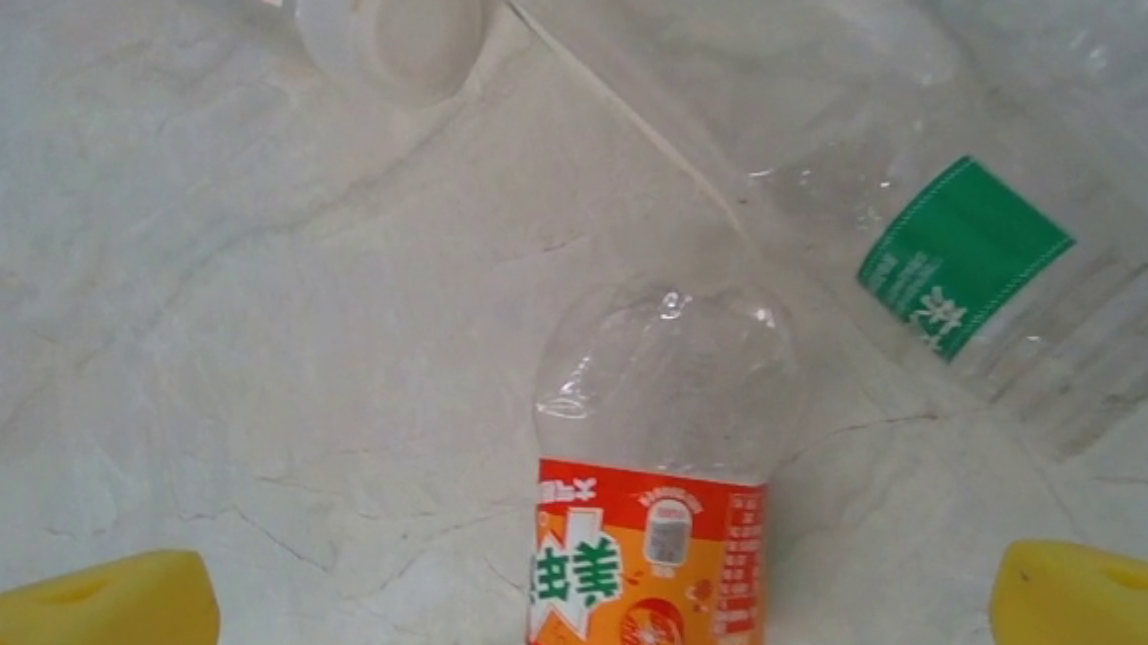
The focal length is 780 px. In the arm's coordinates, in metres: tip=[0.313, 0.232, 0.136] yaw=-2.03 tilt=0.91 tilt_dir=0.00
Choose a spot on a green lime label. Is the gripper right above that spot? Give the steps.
Green lime label: at (969, 243)
Spot straight below the gripper: (842, 567)
Offset right in the image: about 0.043 m
Offset up in the image: about 0.060 m
Image right, in the arm's axes = (cos(yaw), sin(yaw)) = (cos(-2.03), sin(-2.03)) = (-0.443, -0.896)
Image up, in the arm's axes = (-sin(yaw), cos(yaw)) = (0.896, -0.443)
Move = offset right * image right + offset up * image up = 0.043 * (-0.443, -0.896) + 0.060 * (0.896, -0.443) = (0.035, -0.065) m
Goal = tip + move = (0.313, 0.232) + (0.035, -0.065) = (0.348, 0.167) m
Length of the move = sqrt(0.035^2 + (-0.065)^2) = 0.074 m
Lined up (within 0.02 m)? 0.074 >= 0.02, so no
